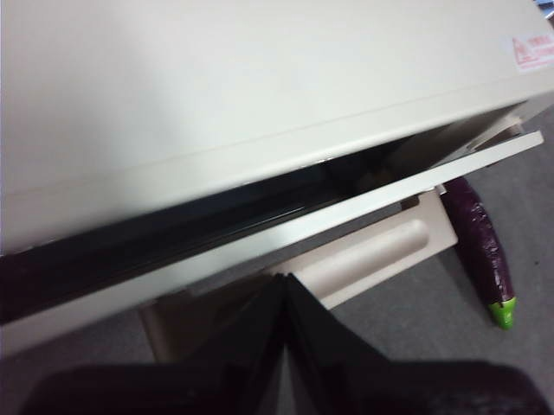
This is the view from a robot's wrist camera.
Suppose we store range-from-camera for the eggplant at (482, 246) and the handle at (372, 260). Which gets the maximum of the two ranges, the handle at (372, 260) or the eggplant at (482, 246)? the eggplant
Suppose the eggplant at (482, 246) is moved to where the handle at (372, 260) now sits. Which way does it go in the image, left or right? left
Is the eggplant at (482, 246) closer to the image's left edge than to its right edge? no
